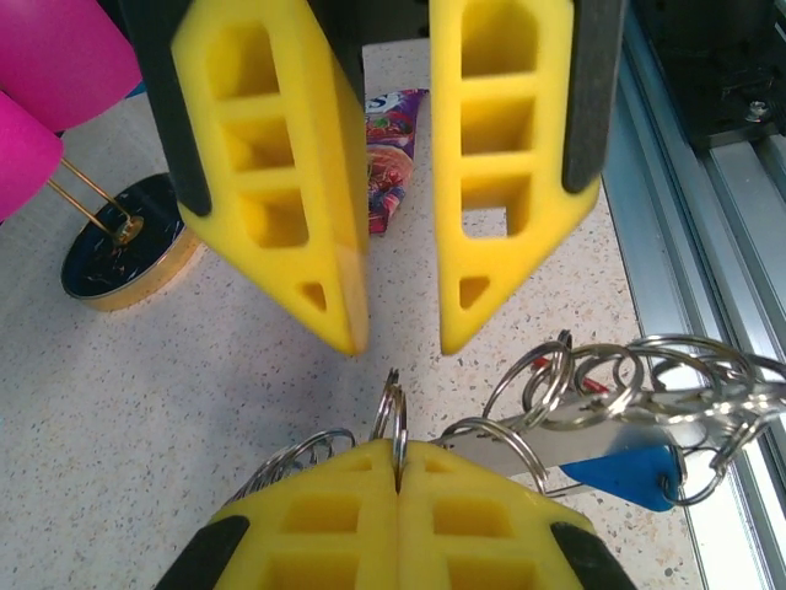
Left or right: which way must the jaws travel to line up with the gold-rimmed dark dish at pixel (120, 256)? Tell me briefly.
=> Confirmed: left.
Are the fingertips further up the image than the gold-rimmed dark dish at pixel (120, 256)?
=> No.
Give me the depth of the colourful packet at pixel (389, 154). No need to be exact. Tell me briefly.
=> 365 millimetres or so.
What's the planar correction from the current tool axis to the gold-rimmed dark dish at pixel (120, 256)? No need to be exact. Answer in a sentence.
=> The alignment correction needed for the gold-rimmed dark dish at pixel (120, 256) in the gripper's own frame is 256 millimetres to the left and 93 millimetres down.
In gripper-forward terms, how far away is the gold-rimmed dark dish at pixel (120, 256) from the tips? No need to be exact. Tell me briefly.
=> 330 millimetres forward.
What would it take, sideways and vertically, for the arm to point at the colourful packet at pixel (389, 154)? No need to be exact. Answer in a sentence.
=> That's 9 millimetres to the left and 2 millimetres up.
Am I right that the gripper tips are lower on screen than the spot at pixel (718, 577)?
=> No.
